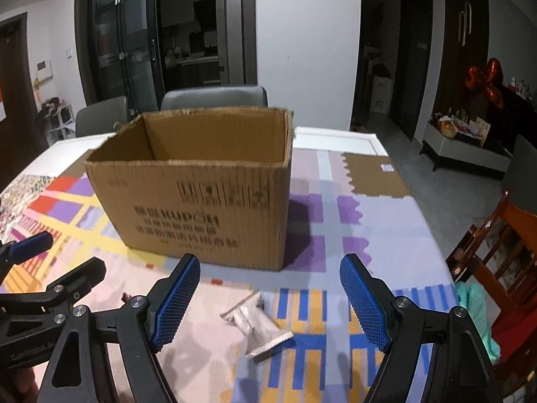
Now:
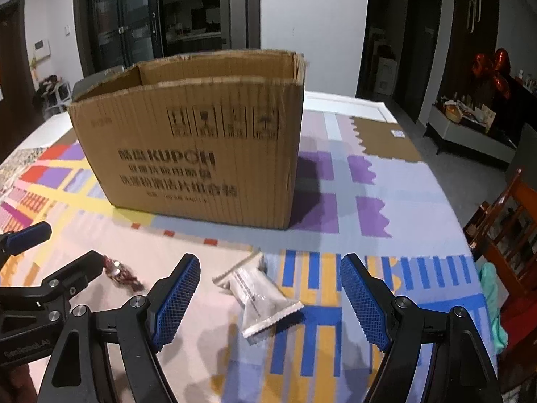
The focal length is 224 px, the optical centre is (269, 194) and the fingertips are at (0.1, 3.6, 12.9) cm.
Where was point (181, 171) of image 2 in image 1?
[191, 227]
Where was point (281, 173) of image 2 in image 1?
[273, 232]
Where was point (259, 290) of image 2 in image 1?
[257, 323]
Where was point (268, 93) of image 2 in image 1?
[260, 175]
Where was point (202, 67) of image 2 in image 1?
[202, 121]
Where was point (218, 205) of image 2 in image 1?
[222, 253]
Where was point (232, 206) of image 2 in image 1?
[234, 254]
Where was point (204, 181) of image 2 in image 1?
[211, 236]
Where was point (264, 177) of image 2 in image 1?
[259, 234]
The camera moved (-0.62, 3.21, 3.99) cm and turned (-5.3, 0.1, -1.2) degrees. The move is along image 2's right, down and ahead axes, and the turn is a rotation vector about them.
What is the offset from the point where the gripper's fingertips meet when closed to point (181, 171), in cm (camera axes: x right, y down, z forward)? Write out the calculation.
In image 1: (191, 227)
Lens distortion: too large to triangulate
Depth by eye ≈ 18.4 cm
Right of the camera ≈ -7.7 cm
Down from the camera ≈ -2.0 cm
From the fingertips = (right, down, depth) − fingertips = (-7.7, -2.0, 18.4) − (0.1, 3.6, 12.9) = (-7.8, -5.6, 5.5) cm
Between the fingers? no
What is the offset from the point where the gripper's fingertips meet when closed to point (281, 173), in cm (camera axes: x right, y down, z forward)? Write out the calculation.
In image 1: (273, 232)
Lens distortion: small
Corrected for the turn = (273, 232) rotated by (5.3, -0.1, 1.2) degrees = (272, 211)
Shift in y = 211 − 173 = 38 px
Pixels from centre = 211 − 194 = 17 px
Depth = (focal length × move down − pixels from centre × move ahead) / shift = (224 × 3.21 − 17 × 3.99) / 38 = (719.04 − 67.83) / 38 = 651.21 / 38 = 17.1 cm
Right of the camera = (x − centre x) × depth / focal length = (281 − 269) × 17.1 / 224 = 0.9 cm
Down from the camera = (y − centre y) × depth / focal length = (173 − 194) × 17.1 / 224 = -1.6 cm
From the fingertips = (right, down, depth) − fingertips = (0.9, -1.6, 17.1) − (0.1, 3.6, 12.9) = (0.8, -5.2, 4.2) cm
Between the fingers? no
